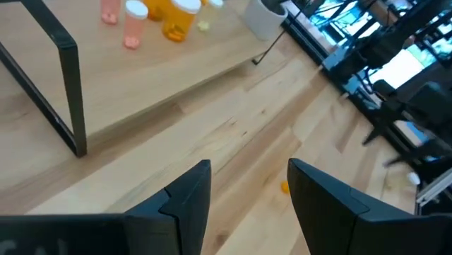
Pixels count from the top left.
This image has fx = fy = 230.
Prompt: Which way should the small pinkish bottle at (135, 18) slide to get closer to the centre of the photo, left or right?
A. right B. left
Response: A

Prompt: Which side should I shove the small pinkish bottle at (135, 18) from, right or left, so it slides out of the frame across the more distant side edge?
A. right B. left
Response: B

